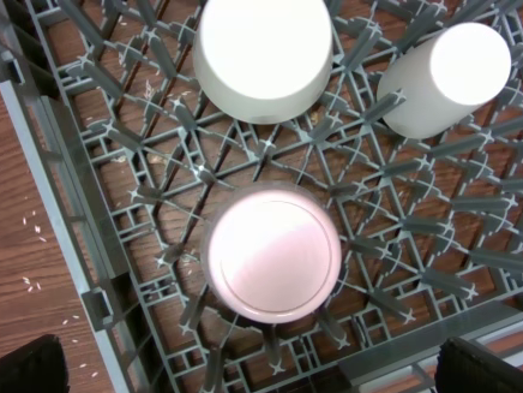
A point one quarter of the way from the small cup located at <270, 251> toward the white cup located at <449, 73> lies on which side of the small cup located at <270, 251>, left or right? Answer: right
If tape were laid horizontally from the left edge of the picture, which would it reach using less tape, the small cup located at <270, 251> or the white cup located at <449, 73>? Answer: the small cup
